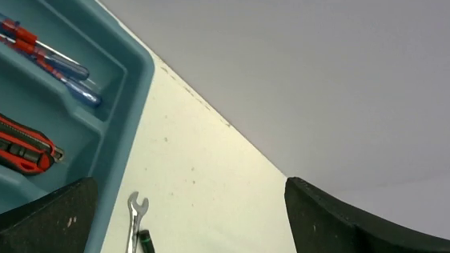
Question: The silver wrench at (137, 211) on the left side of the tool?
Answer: Yes.

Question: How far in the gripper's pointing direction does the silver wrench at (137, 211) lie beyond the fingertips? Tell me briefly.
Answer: 15.8cm or so.

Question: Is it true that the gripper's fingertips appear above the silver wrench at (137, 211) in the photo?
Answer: Yes.

